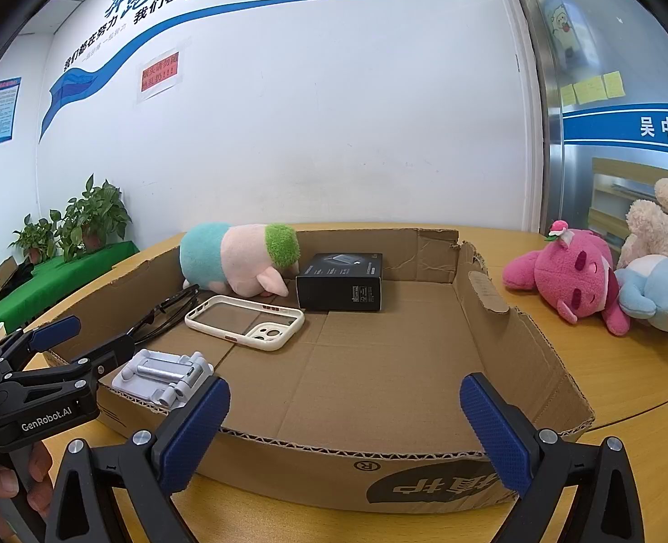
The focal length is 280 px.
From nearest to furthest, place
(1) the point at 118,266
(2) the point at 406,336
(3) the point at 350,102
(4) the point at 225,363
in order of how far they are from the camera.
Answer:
(4) the point at 225,363 < (2) the point at 406,336 < (1) the point at 118,266 < (3) the point at 350,102

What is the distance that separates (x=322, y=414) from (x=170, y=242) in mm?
913

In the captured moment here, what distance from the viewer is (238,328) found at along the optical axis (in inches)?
12.06

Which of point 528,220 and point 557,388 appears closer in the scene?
point 557,388

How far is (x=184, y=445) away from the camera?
0.209ft

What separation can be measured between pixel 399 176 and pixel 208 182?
680mm

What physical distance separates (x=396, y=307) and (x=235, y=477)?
0.864ft

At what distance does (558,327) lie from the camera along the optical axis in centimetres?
26.4

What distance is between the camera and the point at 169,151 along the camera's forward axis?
2.968ft

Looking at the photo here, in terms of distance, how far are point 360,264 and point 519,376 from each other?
0.230 metres

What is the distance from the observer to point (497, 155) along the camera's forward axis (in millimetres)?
728

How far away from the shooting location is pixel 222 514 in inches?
4.34

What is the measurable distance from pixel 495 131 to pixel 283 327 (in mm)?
867

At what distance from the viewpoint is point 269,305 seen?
338 millimetres

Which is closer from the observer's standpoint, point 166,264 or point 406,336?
point 406,336

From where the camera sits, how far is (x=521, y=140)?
2.253 feet

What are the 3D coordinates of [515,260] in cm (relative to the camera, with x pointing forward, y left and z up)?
(37.8, -29.2, 2.3)

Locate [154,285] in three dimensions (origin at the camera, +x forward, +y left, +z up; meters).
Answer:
(0.343, 0.261, -0.014)

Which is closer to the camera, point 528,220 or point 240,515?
point 240,515

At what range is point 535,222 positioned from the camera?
763 mm

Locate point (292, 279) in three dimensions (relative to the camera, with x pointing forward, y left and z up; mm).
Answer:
(389, 58, -11)

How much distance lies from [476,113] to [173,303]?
0.934 meters

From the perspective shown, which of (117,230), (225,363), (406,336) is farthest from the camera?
(117,230)
